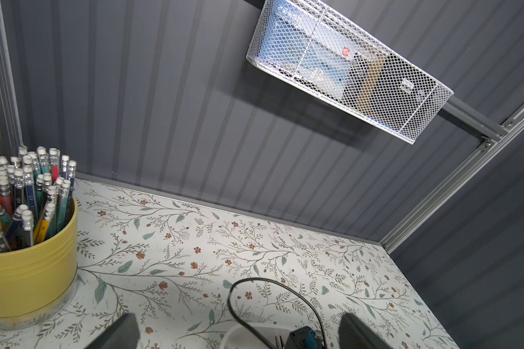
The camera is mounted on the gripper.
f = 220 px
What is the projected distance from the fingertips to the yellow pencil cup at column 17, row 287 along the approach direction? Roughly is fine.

11 cm

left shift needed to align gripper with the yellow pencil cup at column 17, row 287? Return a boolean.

True

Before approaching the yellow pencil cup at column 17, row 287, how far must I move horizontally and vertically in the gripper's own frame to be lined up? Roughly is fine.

Left: 23 cm, down: 10 cm

